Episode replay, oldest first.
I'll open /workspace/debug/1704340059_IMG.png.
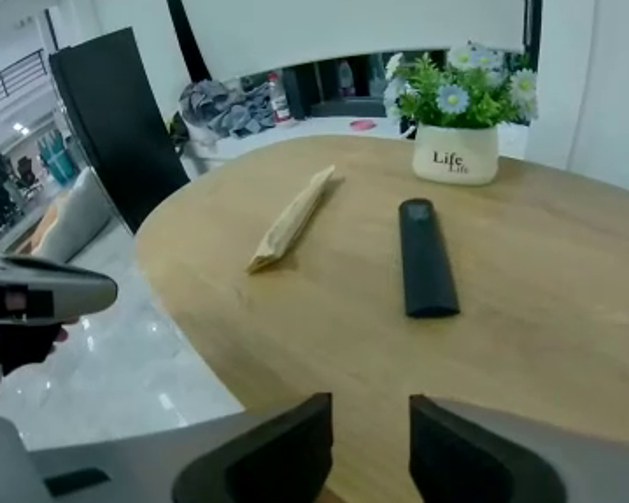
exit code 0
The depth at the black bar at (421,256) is 9 inches.
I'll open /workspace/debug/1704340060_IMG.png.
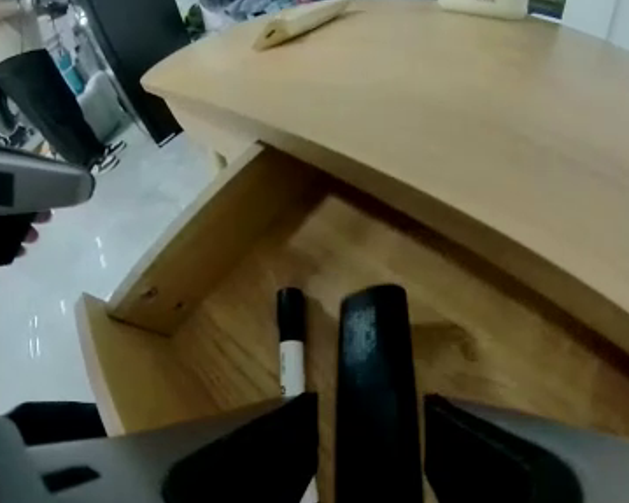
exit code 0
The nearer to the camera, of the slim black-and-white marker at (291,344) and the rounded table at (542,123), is the rounded table.
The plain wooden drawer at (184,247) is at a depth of 8 inches.
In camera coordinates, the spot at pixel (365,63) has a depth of 6 inches.
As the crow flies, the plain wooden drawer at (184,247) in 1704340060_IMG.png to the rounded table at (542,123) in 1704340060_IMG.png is 9 inches.
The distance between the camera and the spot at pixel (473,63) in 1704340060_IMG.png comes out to 5 inches.
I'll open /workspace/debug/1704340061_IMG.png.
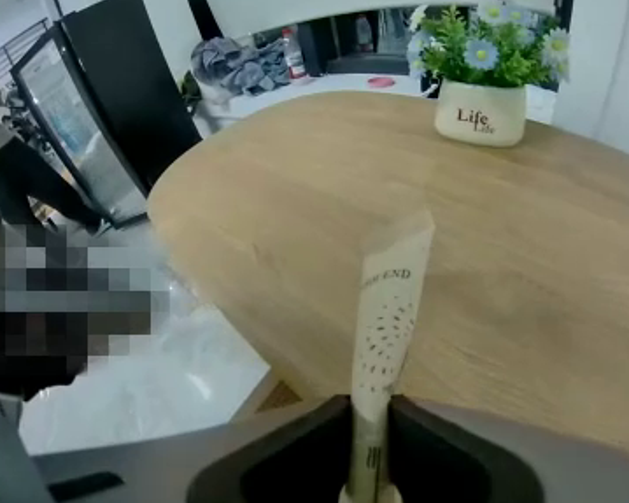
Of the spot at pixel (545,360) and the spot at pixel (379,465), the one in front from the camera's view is the spot at pixel (379,465).
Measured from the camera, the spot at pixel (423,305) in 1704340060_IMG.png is 6 inches away.
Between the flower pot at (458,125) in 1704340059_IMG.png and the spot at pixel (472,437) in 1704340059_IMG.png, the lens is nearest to the spot at pixel (472,437) in 1704340059_IMG.png.
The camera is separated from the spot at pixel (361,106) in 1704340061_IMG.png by 19 inches.
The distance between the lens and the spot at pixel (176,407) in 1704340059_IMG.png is 26 inches.
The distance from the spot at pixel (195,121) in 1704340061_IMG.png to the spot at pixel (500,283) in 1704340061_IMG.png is 73 inches.
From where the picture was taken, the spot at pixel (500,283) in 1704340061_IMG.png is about 7 inches away.
